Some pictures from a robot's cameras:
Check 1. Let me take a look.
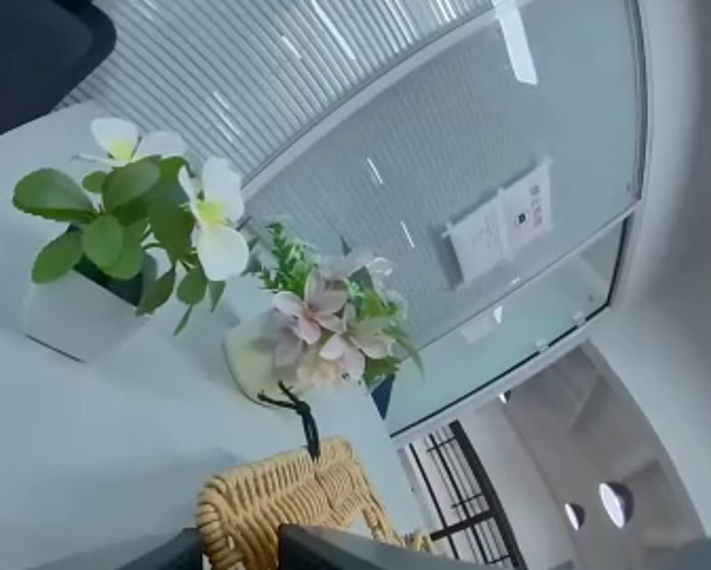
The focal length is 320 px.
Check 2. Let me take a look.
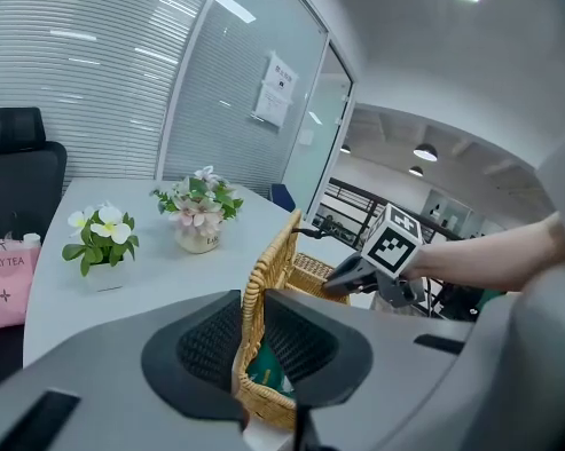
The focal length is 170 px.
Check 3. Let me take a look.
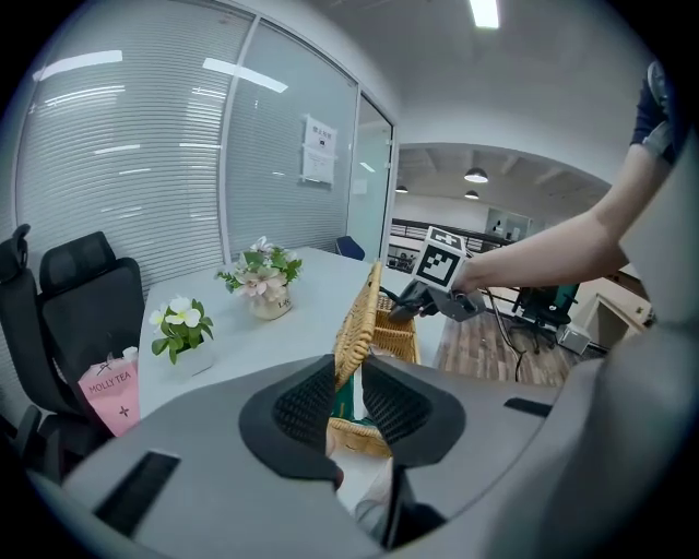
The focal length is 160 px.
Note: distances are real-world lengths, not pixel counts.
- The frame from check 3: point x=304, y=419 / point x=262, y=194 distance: 108.2 centimetres
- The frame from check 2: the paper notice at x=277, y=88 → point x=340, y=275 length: 128.2 centimetres
